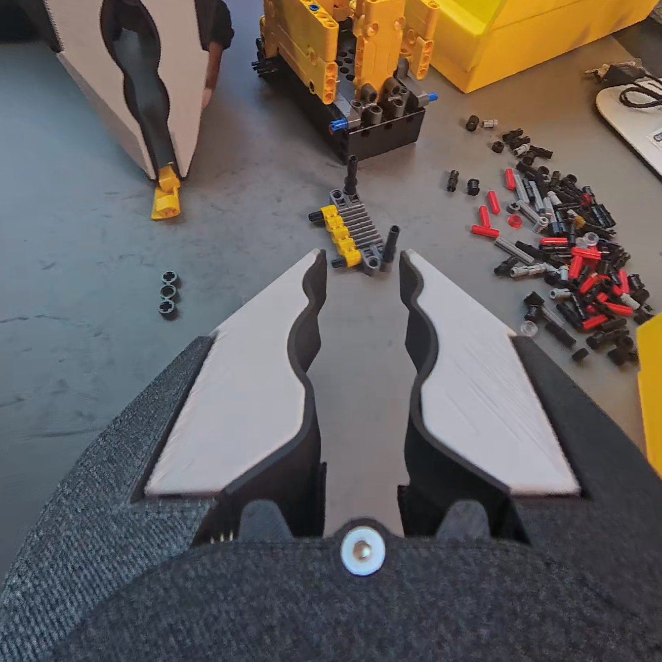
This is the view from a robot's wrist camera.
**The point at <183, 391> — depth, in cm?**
8.4 centimeters.

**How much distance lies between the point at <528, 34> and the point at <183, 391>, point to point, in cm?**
My estimate is 32.0 centimeters.

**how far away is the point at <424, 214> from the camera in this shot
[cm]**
Roughly 22.6 centimeters from the viewpoint.

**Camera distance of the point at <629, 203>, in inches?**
Around 9.4 inches.

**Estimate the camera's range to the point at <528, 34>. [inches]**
Around 9.7 inches.

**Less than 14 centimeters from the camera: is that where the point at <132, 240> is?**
No

